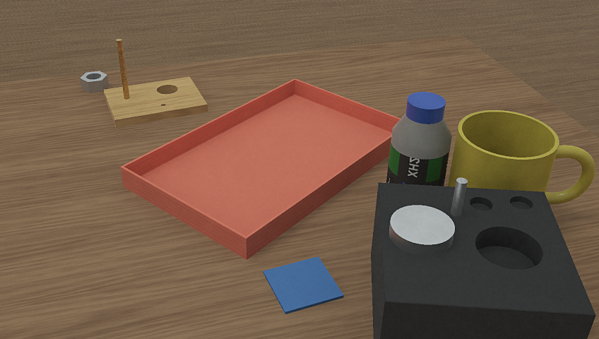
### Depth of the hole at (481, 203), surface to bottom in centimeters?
approximately 0.5 centimetres

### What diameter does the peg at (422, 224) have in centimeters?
approximately 4.1 centimetres

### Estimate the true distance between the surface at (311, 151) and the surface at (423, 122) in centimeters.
approximately 14.8 centimetres

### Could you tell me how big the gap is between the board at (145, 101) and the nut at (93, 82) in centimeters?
approximately 1.5 centimetres

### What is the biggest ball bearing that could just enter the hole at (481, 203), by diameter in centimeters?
approximately 1.6 centimetres

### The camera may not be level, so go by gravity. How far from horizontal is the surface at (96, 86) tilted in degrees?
approximately 90°

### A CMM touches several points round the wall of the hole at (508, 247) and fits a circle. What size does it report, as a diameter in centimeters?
approximately 4.2 centimetres

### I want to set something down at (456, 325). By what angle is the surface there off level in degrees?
approximately 90°

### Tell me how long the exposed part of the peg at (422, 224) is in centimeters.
approximately 0.9 centimetres

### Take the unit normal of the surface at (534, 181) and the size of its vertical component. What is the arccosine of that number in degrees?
approximately 90°

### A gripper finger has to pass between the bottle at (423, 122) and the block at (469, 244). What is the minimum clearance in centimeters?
approximately 5.1 centimetres

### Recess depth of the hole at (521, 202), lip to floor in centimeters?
approximately 0.5 centimetres

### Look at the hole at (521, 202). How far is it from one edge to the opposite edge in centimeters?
approximately 1.6 centimetres

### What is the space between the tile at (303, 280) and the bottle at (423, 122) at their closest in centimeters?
approximately 9.1 centimetres

